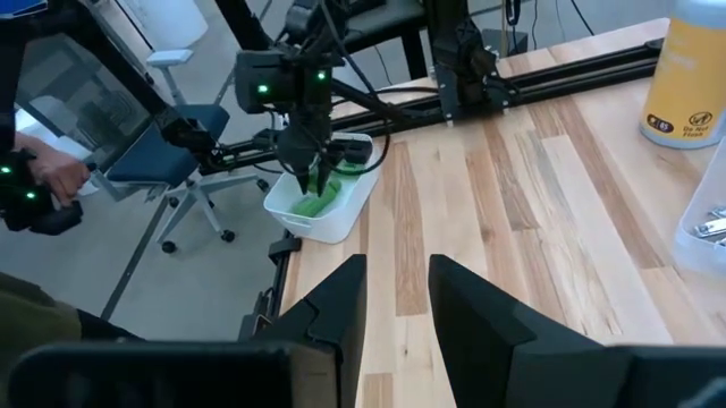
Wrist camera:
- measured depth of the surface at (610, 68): 69.2 centimeters
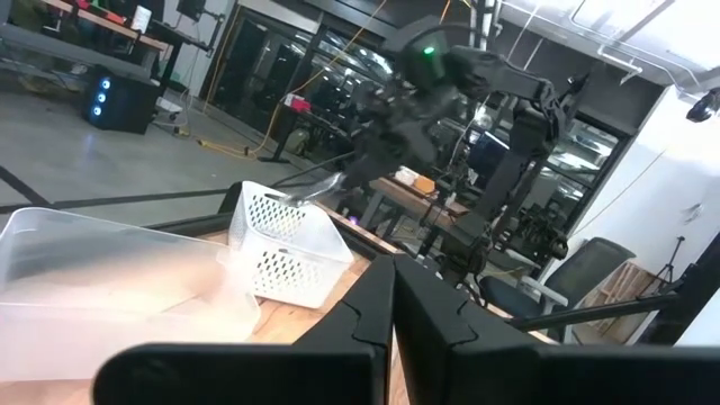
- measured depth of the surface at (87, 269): 34.2 centimeters
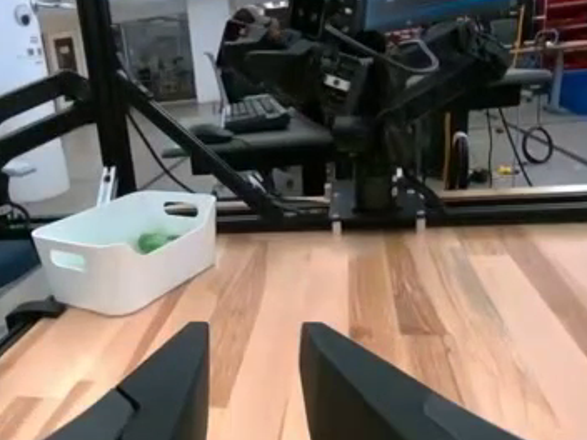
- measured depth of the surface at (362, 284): 59.5 centimeters
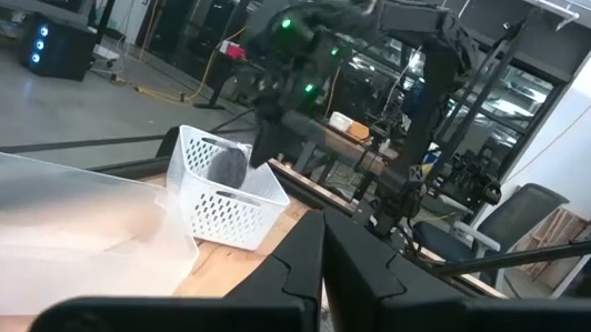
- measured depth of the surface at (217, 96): 488.5 centimeters
